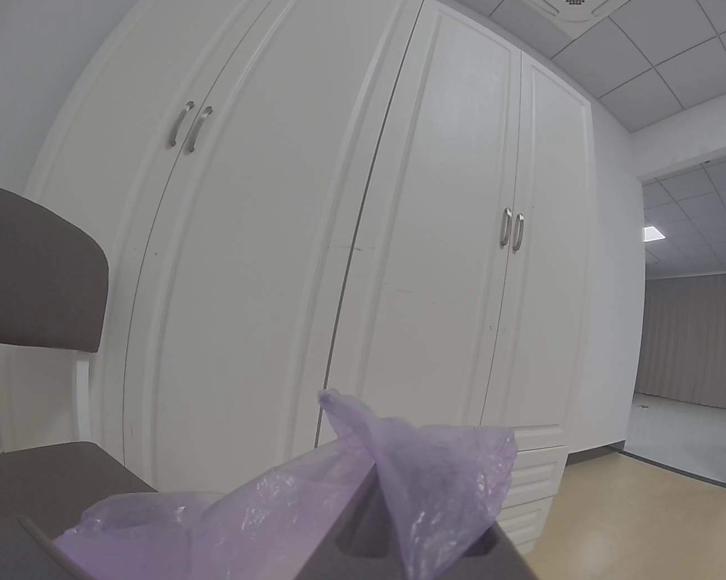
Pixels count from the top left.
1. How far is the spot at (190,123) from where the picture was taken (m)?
Approx. 0.523 m
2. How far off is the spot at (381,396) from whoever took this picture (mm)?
Approx. 592 mm
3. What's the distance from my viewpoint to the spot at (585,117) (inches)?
Approx. 32.3 in
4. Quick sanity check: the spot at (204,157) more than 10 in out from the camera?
Yes
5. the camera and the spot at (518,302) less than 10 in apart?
No
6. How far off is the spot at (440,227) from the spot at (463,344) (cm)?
Approx. 28.0 cm
